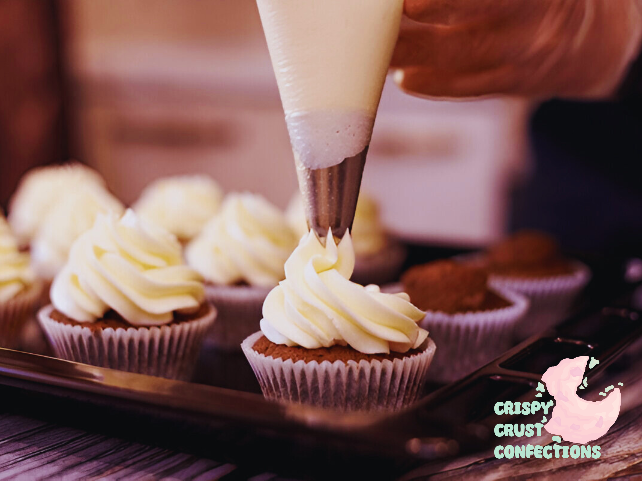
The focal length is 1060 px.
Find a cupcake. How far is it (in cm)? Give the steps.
Position in the image: (338, 336)
Edges: (270, 292), (420, 392)
Span in pixels = √((420 - 270)² + (392 - 292)²) = 180 px
Physical span ≈ 6.5 cm
Distance = focal length · physical span / span in pixels = 1060 · 6.5 / 180 = 38.3 cm
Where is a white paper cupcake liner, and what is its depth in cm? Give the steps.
Position in the image: (341, 379)
Edges: (254, 373), (422, 383)
Span in pixels = √((422 - 254)² + (383 - 373)²) = 168 px
Physical span ≈ 6.0 cm
Distance = focal length · physical span / span in pixels = 1060 · 6.0 / 168 = 37.9 cm
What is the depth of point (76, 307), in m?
0.43
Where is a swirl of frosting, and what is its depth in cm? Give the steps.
Position in the image: (336, 304)
Edges: (278, 285), (426, 336)
Span in pixels = √((426 - 278)² + (336 - 285)²) = 157 px
Physical span ≈ 5.7 cm
Distance = focal length · physical span / span in pixels = 1060 · 5.7 / 157 = 38.5 cm
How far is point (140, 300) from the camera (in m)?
0.43
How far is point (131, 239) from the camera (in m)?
0.45
